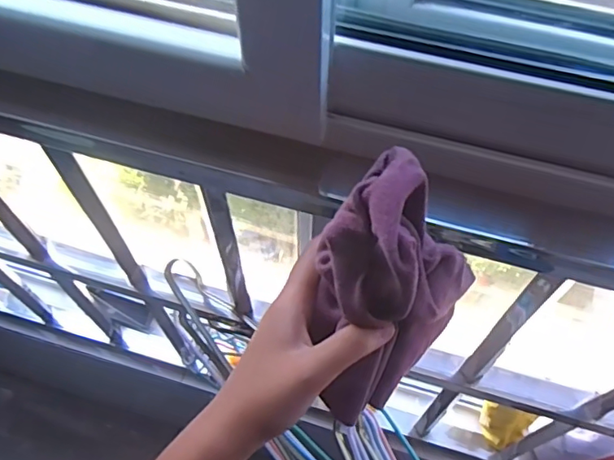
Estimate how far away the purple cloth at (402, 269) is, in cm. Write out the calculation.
Endpoints: (400, 148), (341, 424)
Real size: about 14.4 cm
Size in the image = sqrt((400 - 341)^2 + (424 - 148)^2) = 282 px
Focal length: about 550 px
Distance = focal length * real size / size in the image = 550 * 14.4 / 282 = 28.1 cm
